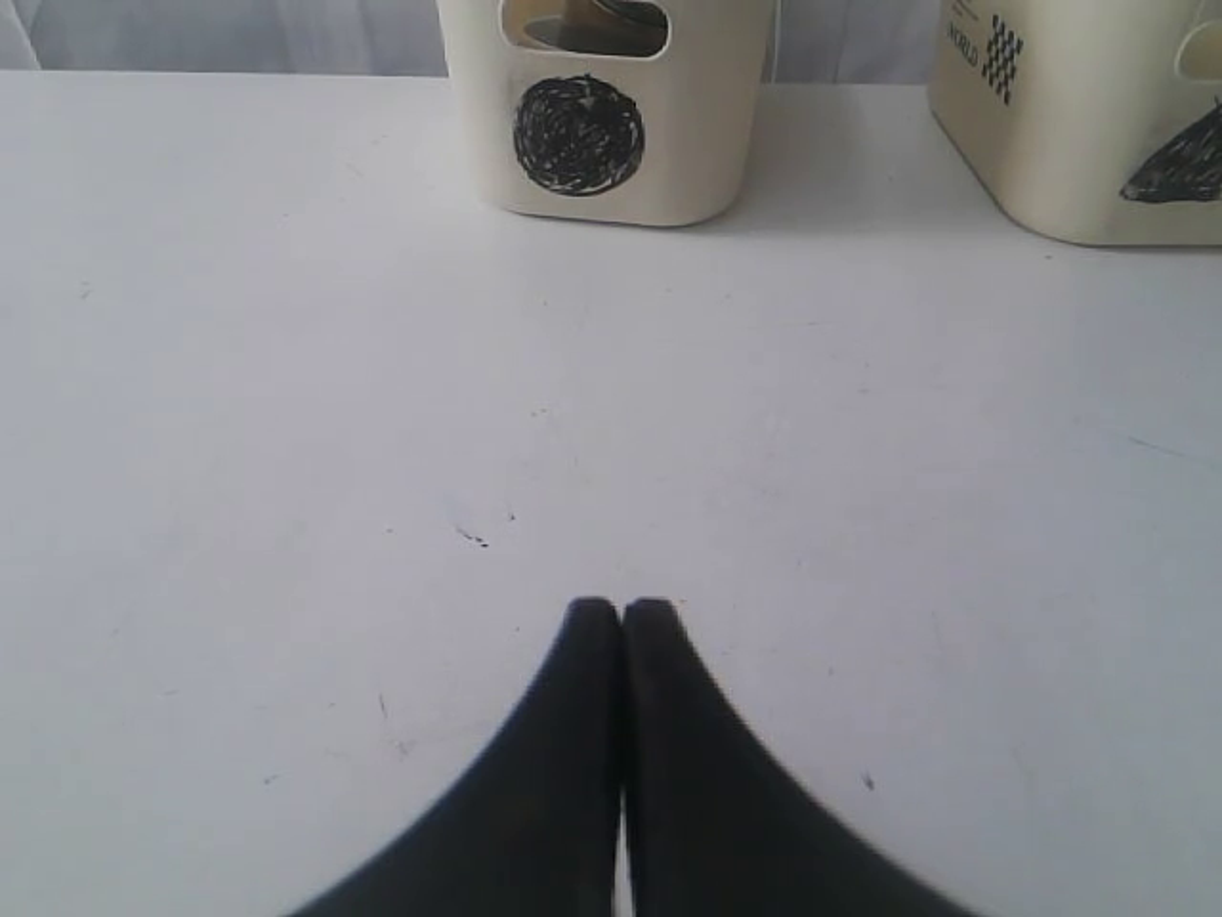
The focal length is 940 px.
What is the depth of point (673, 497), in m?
0.346
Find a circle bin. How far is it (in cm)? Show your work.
Position in the image: (608, 109)
Endpoints: (461, 112), (753, 112)
Size in the image = 753 - 461 = 292 px
Real size: about 14.8 cm
Distance from the camera = focal length * real size / size in the image = 940 * 14.8 / 292 = 47.6 cm
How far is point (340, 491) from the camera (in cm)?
34.5
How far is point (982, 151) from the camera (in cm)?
52.7
